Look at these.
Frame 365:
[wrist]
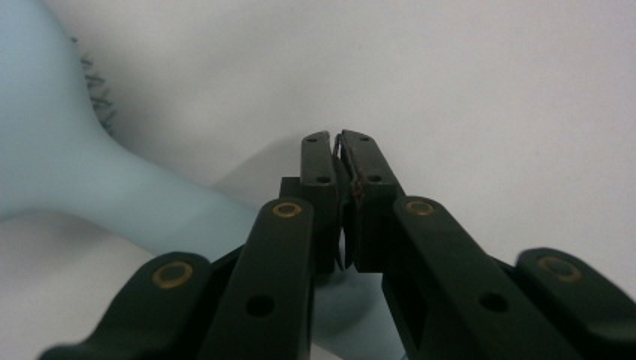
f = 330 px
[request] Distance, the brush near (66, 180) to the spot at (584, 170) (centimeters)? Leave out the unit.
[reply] 18
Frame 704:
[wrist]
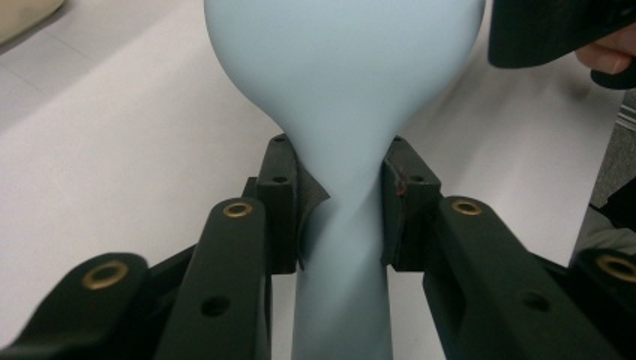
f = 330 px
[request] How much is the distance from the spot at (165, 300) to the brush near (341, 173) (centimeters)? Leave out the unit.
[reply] 5
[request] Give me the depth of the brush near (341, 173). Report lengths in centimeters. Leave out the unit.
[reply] 9
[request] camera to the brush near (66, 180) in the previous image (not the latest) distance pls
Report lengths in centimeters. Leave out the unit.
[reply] 10
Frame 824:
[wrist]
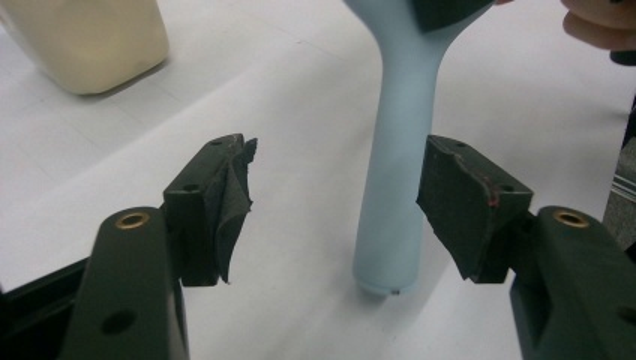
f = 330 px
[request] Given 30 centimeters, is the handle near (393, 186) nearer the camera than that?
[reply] yep
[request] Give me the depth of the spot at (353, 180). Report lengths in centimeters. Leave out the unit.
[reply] 20
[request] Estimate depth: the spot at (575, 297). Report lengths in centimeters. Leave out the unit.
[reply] 5
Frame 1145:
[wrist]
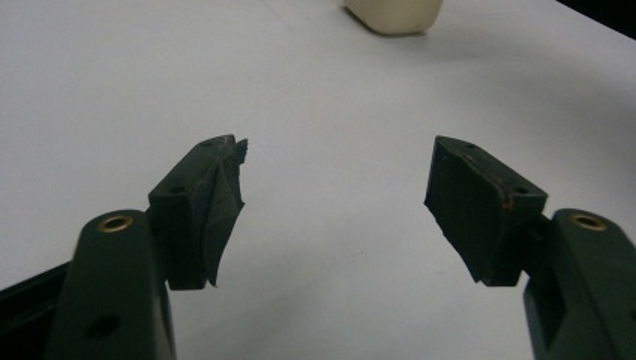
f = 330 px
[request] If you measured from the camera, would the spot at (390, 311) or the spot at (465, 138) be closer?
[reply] spot at (390, 311)
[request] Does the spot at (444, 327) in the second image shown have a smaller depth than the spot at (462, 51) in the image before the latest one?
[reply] yep
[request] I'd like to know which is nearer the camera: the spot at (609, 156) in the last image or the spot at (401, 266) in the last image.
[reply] spot at (401, 266) in the last image
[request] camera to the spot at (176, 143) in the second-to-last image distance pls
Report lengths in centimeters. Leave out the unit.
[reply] 21
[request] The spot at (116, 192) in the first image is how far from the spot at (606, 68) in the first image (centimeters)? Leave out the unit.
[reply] 18
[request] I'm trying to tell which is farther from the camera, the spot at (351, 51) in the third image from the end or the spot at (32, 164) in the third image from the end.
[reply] spot at (32, 164) in the third image from the end
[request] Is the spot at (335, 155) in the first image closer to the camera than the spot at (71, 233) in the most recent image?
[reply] yep
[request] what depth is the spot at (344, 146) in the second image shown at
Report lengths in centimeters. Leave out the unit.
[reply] 9
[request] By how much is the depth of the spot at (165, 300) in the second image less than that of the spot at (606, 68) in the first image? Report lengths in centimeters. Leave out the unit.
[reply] 6
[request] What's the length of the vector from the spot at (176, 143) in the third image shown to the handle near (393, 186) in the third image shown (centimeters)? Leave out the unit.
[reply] 15
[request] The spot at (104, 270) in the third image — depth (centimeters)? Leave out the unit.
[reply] 6
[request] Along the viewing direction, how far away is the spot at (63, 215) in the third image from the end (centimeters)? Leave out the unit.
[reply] 15
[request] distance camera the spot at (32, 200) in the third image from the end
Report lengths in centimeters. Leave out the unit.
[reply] 15
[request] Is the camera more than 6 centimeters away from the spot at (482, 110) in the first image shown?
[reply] yep
